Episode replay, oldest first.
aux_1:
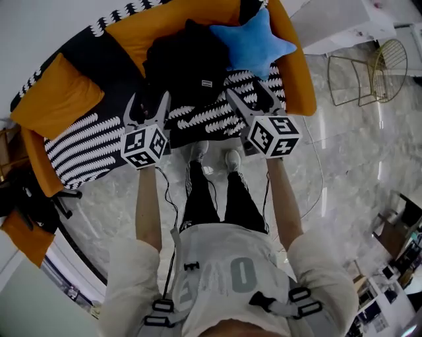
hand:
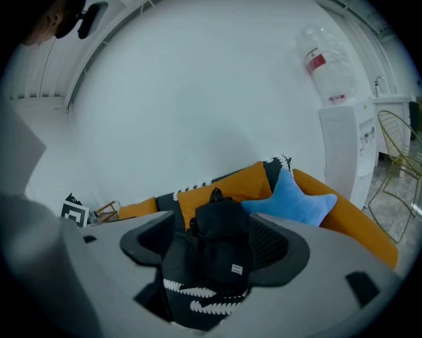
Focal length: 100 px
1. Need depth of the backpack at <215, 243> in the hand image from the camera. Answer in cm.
It's about 35.5 centimeters away.
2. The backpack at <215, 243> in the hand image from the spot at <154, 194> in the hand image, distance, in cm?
roughly 61.8 centimeters
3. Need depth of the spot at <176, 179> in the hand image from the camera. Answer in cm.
It's about 66.6 centimeters away.
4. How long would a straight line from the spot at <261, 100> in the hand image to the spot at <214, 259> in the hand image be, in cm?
I'd say 80.6 centimeters.
